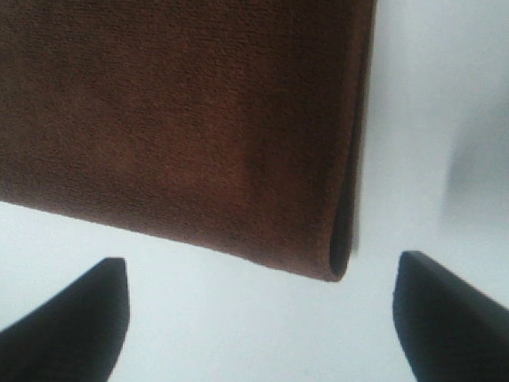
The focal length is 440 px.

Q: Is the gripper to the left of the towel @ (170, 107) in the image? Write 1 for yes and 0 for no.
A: 0
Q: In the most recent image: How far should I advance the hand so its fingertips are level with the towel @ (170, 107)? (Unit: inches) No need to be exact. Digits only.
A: 3
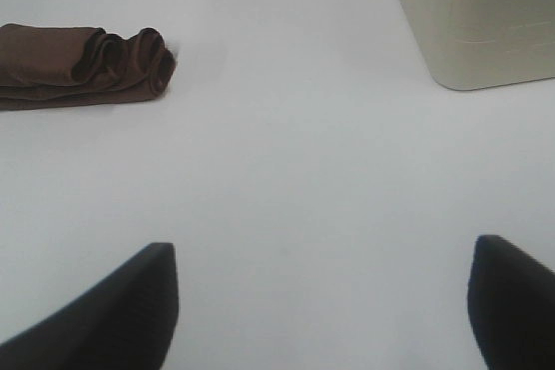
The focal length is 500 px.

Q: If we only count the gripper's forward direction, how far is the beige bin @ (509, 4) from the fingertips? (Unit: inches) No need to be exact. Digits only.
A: 12
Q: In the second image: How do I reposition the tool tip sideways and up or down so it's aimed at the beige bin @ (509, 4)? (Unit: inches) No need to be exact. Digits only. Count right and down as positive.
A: (6, -1)
